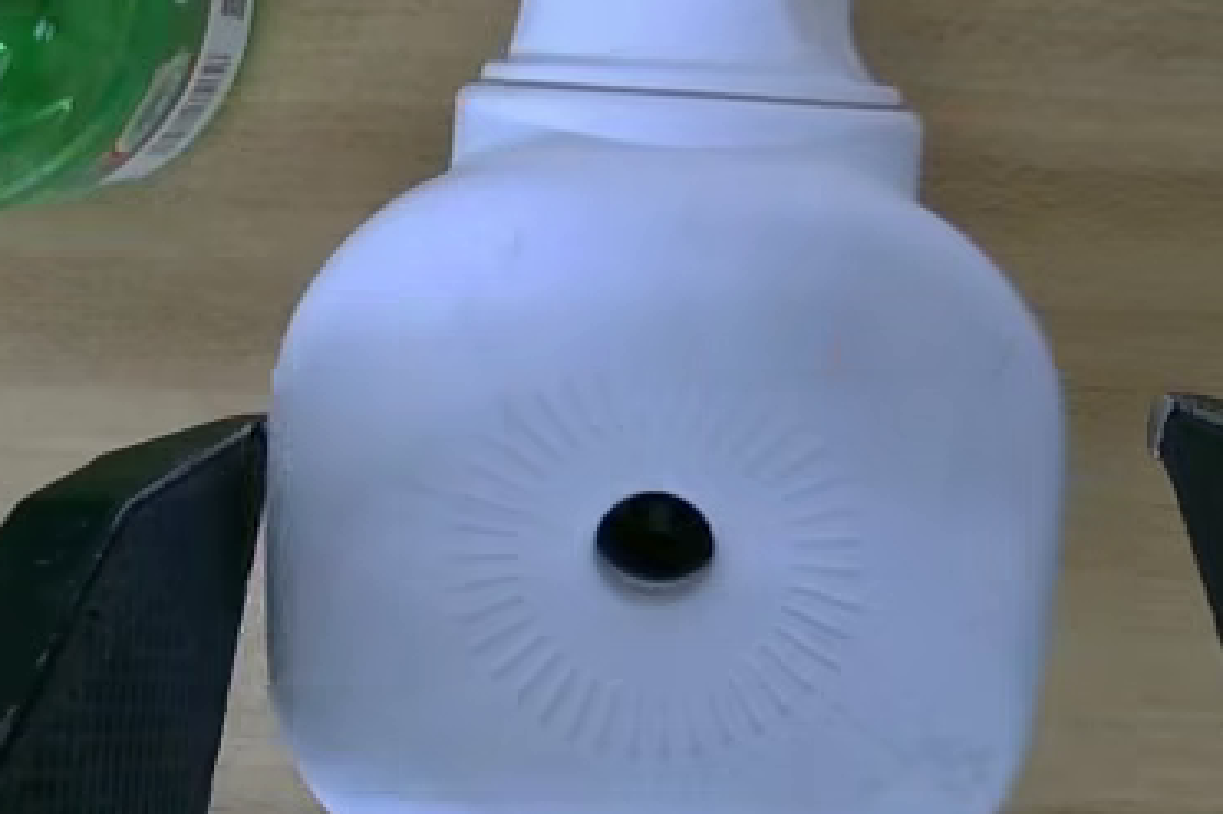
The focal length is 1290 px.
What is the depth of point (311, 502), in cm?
8.9
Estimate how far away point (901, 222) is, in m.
0.09
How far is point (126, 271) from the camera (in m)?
0.13
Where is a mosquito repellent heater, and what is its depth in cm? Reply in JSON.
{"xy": [660, 535], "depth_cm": 8.9}
